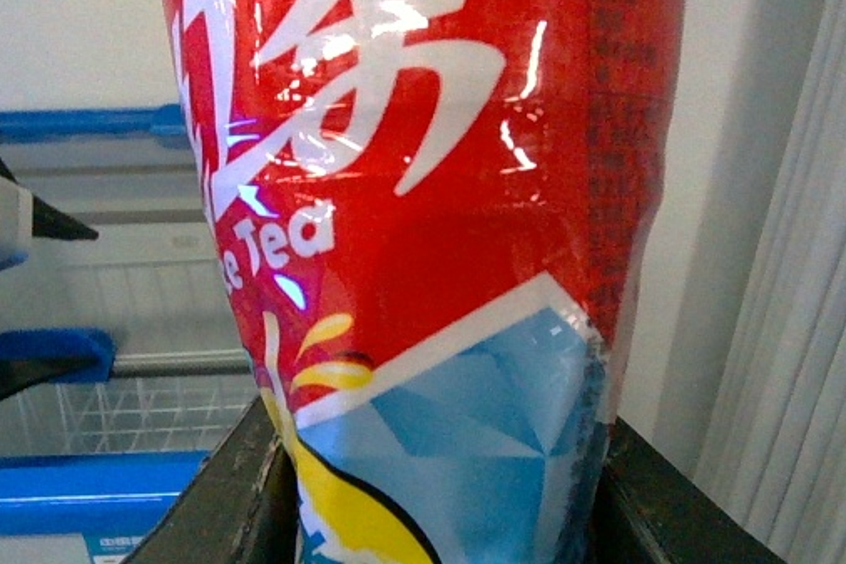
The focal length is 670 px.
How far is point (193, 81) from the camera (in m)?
0.071
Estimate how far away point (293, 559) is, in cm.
8.2
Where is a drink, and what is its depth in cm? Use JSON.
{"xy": [423, 22], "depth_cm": 6.1}
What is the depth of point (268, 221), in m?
0.067
